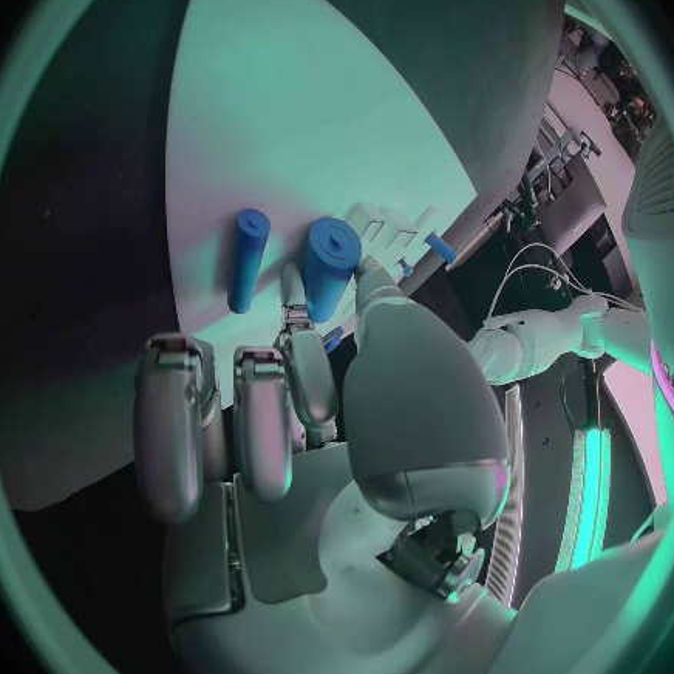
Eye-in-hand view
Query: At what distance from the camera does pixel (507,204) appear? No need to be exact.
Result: Roughly 57 centimeters from the viewpoint.
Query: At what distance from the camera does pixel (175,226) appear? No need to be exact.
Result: Roughly 6 centimeters from the viewpoint.
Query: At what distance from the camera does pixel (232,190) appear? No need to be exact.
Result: Roughly 7 centimeters from the viewpoint.
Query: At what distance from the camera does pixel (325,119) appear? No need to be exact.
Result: Roughly 6 centimeters from the viewpoint.
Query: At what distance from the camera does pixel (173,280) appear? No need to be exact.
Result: Roughly 8 centimeters from the viewpoint.
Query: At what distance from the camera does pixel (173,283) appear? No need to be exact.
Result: Roughly 8 centimeters from the viewpoint.
